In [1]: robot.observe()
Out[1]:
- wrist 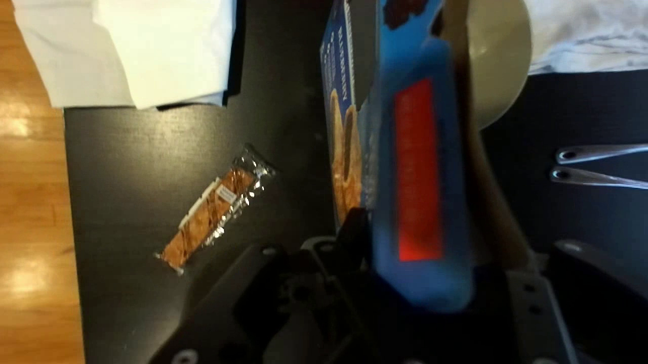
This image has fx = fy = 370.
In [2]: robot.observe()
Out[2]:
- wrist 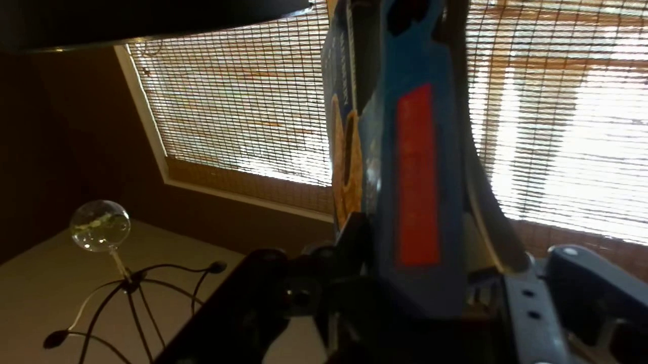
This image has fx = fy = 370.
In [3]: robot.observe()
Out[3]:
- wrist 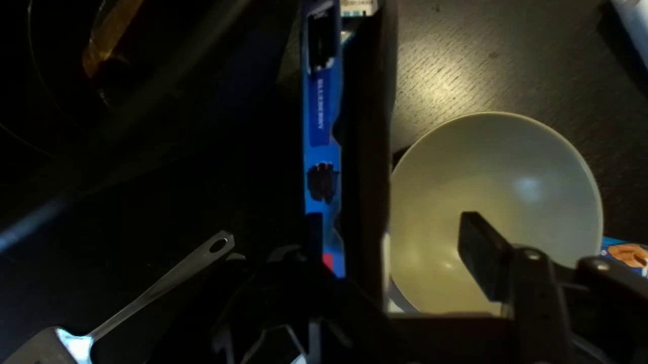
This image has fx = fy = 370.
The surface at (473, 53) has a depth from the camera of 33.2 centimeters.
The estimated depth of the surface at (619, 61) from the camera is 33.5 centimeters.
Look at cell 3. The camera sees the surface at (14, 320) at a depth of 32.3 centimeters.
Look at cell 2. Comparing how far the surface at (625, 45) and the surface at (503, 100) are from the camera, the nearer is the surface at (625, 45).
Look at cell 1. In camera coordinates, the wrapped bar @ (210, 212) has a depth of 41.3 centimeters.
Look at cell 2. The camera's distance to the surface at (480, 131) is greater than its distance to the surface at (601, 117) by 17.8 centimeters.
